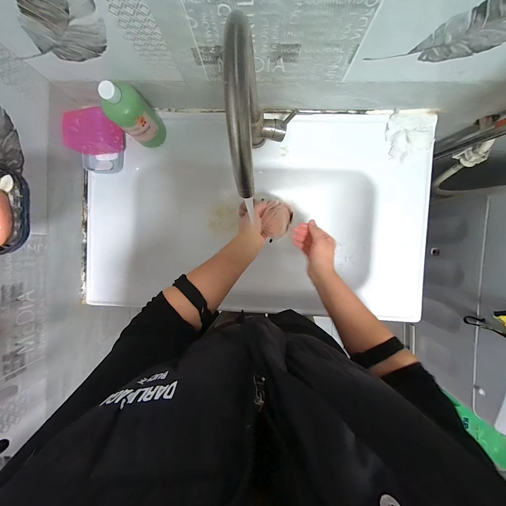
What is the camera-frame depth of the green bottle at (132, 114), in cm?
45.0
